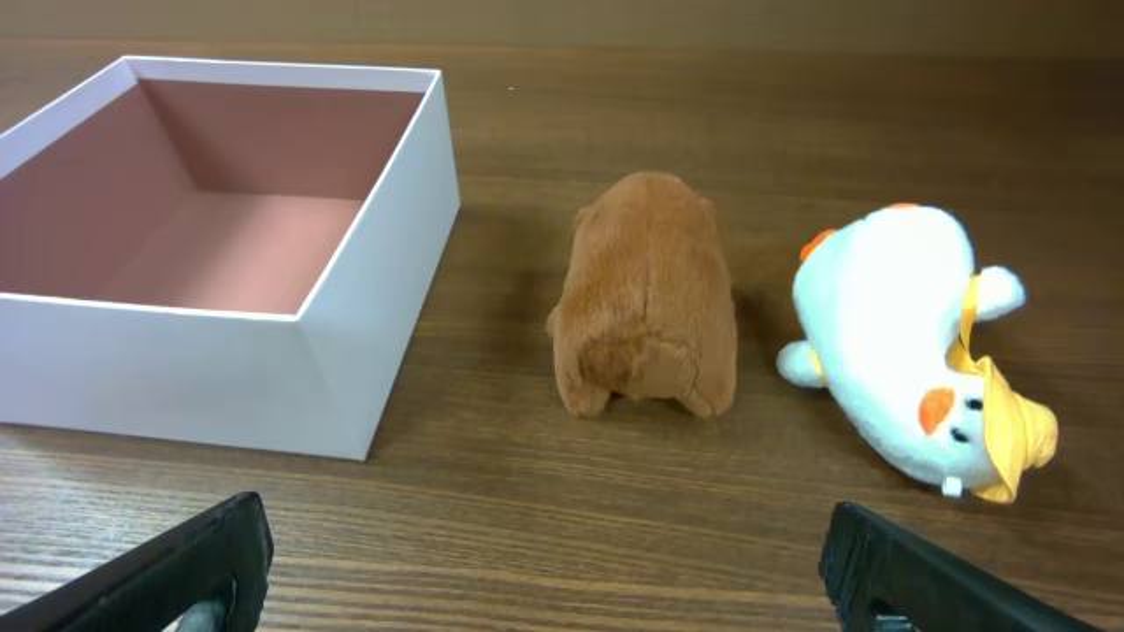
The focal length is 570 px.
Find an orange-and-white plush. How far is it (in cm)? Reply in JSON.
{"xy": [891, 295], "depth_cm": 23.8}
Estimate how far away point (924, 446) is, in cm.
22.2
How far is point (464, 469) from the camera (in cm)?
24.7
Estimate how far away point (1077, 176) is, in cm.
40.5
